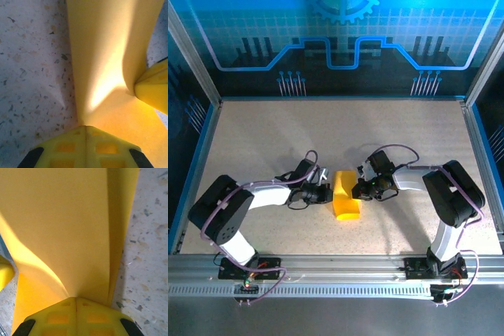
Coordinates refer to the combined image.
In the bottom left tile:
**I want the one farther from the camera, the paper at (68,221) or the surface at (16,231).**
the surface at (16,231)

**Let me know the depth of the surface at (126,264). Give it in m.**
~0.064 meters

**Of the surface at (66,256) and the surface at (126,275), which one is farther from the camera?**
the surface at (66,256)

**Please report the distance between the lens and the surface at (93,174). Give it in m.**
~0.060 meters

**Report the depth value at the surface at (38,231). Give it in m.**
~0.099 meters

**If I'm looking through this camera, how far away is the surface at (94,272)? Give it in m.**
~0.076 meters

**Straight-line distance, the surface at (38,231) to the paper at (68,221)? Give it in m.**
~0.032 meters

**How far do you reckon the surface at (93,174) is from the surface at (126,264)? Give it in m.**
~0.043 meters

